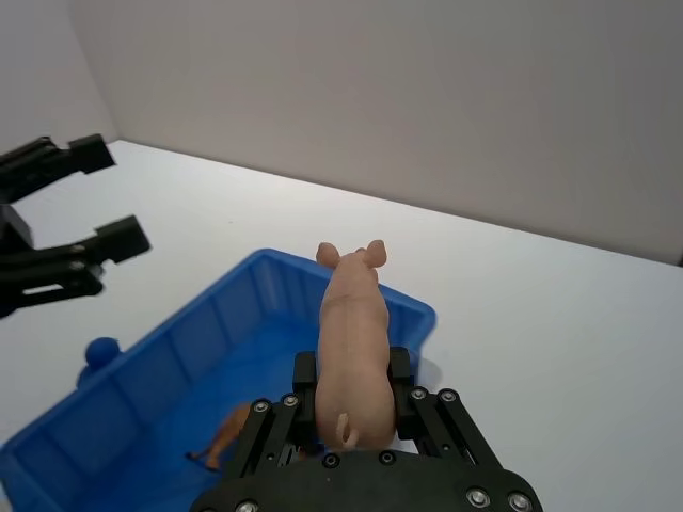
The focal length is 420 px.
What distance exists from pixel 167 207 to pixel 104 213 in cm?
9.5

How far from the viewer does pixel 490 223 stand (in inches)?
20.30

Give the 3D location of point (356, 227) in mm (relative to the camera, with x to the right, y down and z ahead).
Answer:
(22, -37, 533)

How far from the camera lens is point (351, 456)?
112 mm

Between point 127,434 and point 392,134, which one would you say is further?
point 392,134

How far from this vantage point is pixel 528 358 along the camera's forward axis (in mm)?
354

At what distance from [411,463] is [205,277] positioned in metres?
0.412

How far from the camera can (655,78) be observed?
36.1 cm

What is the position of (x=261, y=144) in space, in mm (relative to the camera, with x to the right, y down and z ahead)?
(-122, -177, 660)

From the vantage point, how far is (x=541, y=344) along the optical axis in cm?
36.5

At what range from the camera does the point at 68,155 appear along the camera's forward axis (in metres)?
0.230

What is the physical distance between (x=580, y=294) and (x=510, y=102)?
0.208 meters

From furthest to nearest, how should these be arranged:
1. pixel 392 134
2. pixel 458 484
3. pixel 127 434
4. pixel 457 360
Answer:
pixel 392 134
pixel 457 360
pixel 127 434
pixel 458 484

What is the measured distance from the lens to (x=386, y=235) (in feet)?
1.689

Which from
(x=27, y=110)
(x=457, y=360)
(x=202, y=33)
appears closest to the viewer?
(x=457, y=360)

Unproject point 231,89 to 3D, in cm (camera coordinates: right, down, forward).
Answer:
(-16.3, -25.2, 62.8)

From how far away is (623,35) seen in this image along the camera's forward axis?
1.176 ft

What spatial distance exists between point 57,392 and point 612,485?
0.440 meters

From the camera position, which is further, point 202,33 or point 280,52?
point 202,33

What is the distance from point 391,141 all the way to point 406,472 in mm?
479

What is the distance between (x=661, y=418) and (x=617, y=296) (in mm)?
132

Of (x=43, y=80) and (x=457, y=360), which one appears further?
(x=43, y=80)

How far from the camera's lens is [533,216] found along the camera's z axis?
0.490 meters
